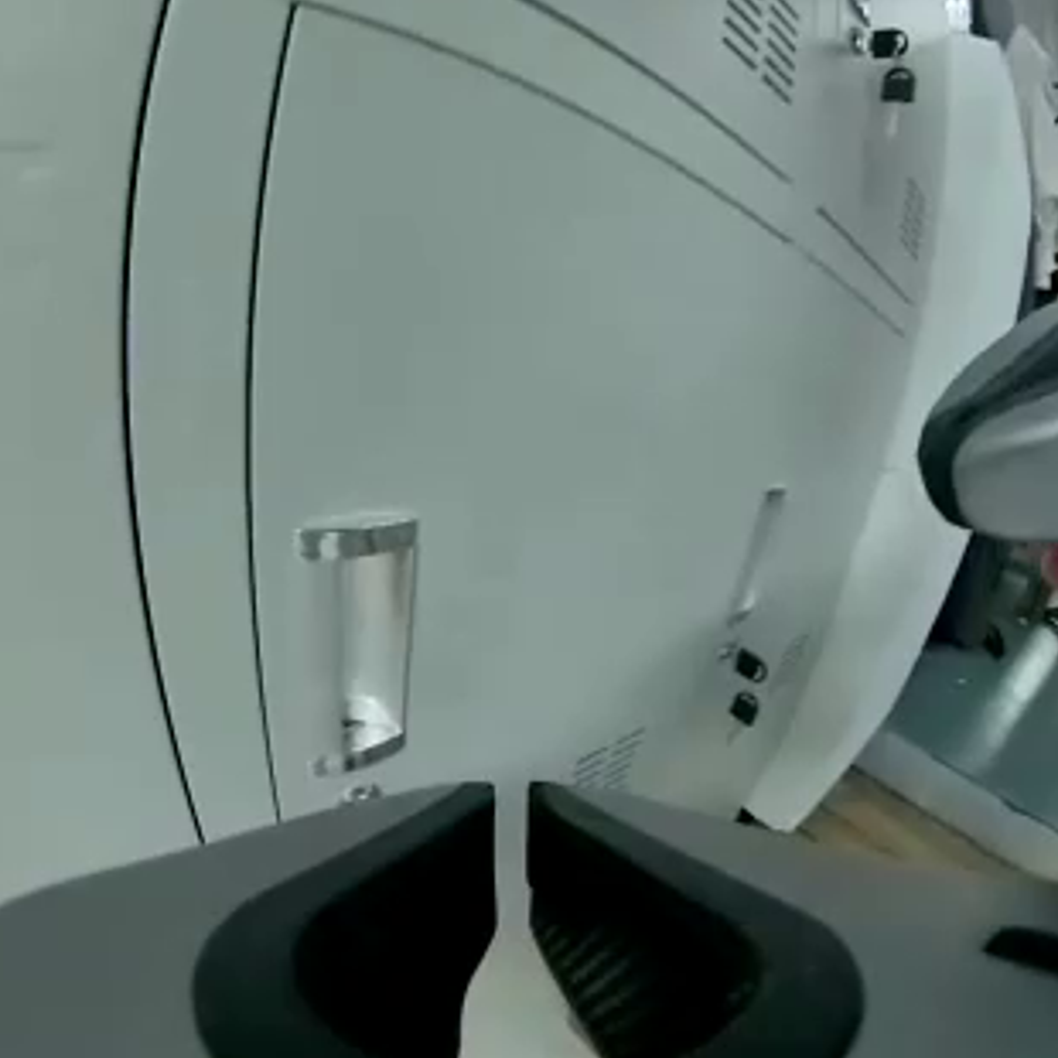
Measured across, the recessed chrome handle comes to 39 mm.
The estimated depth of the recessed chrome handle from the camera is 190 mm.
